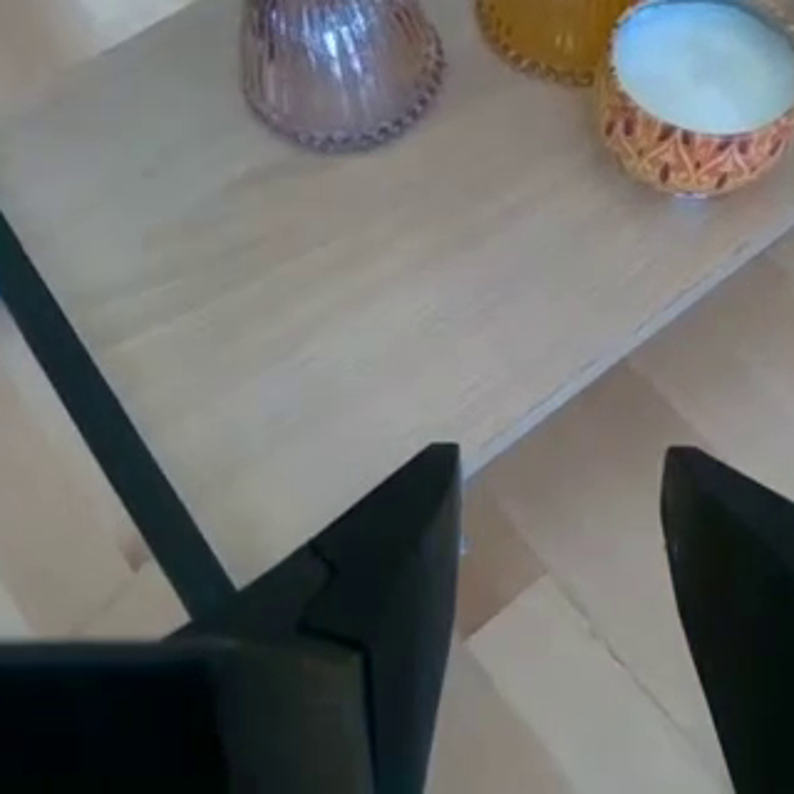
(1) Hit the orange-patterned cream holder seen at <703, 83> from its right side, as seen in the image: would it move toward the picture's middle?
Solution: yes
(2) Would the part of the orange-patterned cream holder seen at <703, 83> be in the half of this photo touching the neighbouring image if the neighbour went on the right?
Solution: yes
